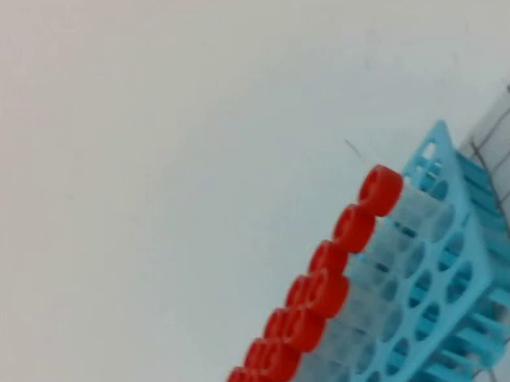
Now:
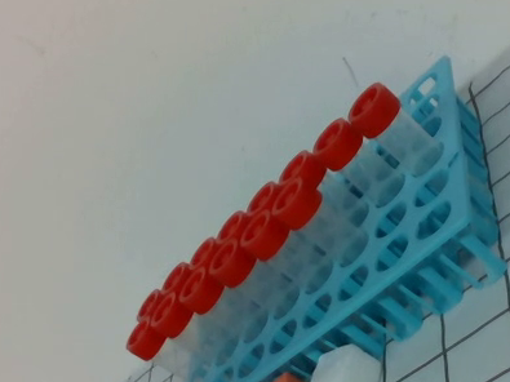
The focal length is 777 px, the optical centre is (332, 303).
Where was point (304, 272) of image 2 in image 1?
[350, 354]
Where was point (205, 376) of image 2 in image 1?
out of view
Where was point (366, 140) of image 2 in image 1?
[379, 218]
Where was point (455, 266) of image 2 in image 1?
[490, 321]
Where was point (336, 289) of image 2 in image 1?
[383, 365]
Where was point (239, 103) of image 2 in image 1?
[259, 204]
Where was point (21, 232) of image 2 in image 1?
[86, 366]
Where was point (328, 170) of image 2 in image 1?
[350, 254]
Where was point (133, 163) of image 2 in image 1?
[175, 280]
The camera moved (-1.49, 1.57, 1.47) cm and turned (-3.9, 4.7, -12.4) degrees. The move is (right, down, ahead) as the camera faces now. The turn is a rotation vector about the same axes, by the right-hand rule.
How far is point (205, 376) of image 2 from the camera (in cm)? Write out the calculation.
In image 1: out of view, so can't triangulate
Depth: about 50.9 cm
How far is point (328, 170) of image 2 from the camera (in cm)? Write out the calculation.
In image 1: (350, 254)
Lens distortion: small
Corrected for the turn = (350, 254) rotated by (3.9, -4.7, 12.4) degrees = (303, 199)
Disparity in y = 199 - 170 = 29 px
Pixels from centre = 199 - 303 = -104 px
Depth = (focal length * move down - pixels from centre * move ahead) / disparity = (777 * 1.57 - (-104) * 1.47) / 29 = (1219.89 - (-152.88)) / 29 = 1372.77 / 29 = 47.3 cm
